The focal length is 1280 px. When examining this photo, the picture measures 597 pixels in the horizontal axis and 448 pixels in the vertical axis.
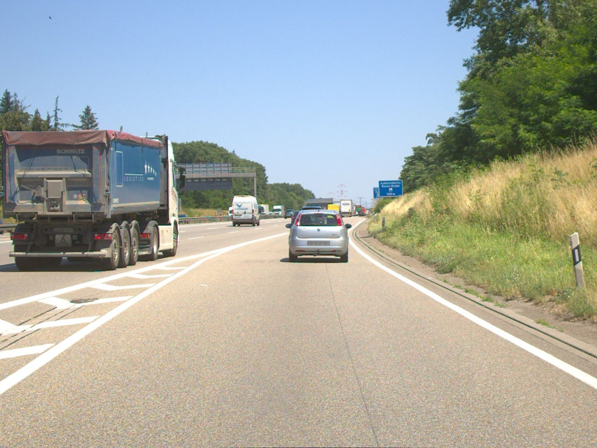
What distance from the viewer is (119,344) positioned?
1337cm

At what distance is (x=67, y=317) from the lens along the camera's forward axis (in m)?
16.4

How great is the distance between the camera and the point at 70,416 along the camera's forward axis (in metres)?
8.91

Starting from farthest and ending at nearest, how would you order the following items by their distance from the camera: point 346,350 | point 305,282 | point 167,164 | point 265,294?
point 167,164 > point 305,282 > point 265,294 > point 346,350

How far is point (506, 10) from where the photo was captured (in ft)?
209

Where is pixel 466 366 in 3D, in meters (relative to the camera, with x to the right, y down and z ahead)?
(1.54, 1.30, 11.70)

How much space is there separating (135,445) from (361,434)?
1500 mm

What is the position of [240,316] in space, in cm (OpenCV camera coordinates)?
(-76, 119, 1665)

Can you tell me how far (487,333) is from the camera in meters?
14.7

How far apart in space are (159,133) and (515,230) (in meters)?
10.6

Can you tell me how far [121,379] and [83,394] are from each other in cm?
88

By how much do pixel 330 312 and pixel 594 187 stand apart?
10.9 metres

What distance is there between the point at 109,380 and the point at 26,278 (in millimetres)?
14068

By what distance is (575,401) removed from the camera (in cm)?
979

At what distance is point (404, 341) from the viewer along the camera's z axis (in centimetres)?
1384

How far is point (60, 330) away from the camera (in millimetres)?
14893

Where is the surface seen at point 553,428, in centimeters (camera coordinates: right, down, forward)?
(172, 136, 857)

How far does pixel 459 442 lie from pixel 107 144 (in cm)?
2175

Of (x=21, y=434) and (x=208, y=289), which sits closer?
(x=21, y=434)

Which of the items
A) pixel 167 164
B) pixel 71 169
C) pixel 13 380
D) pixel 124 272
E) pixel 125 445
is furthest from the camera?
pixel 167 164

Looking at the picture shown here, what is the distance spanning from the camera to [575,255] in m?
21.6

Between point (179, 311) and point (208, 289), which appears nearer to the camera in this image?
point (179, 311)

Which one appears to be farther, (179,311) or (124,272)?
(124,272)
